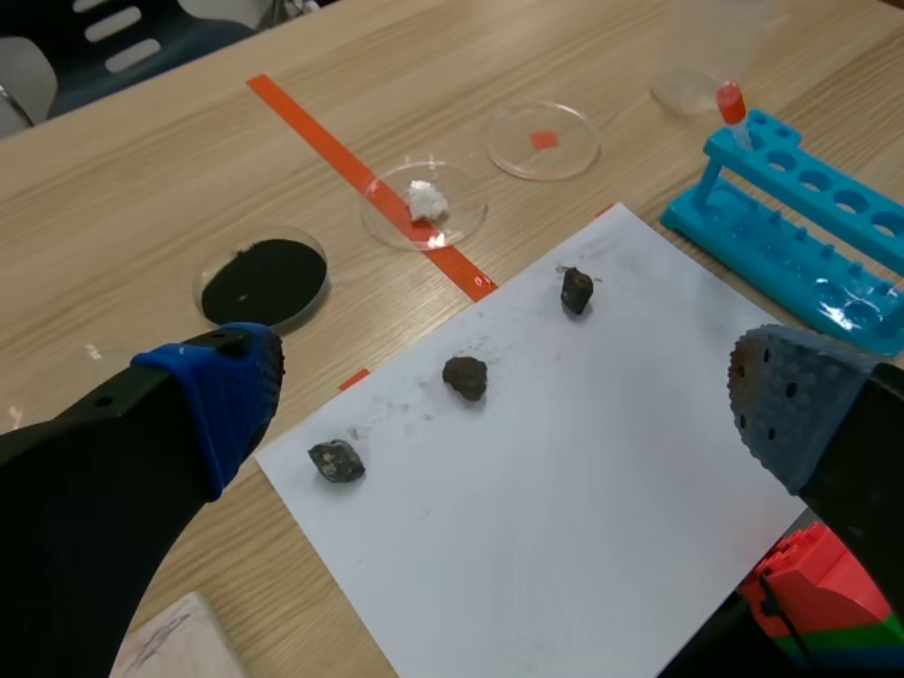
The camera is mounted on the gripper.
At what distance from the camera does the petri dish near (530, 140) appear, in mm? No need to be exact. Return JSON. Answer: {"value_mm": 442}
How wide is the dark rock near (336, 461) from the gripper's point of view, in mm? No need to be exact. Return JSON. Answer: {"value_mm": 20}
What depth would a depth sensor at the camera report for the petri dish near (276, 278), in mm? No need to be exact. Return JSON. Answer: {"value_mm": 368}
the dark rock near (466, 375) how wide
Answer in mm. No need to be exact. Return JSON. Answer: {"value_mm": 26}
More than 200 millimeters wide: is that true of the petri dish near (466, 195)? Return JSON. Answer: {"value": false}
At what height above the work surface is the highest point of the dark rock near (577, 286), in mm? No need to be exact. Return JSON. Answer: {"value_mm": 21}
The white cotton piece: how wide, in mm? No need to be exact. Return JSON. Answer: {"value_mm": 28}
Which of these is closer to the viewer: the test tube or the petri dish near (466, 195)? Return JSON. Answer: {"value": "test tube"}
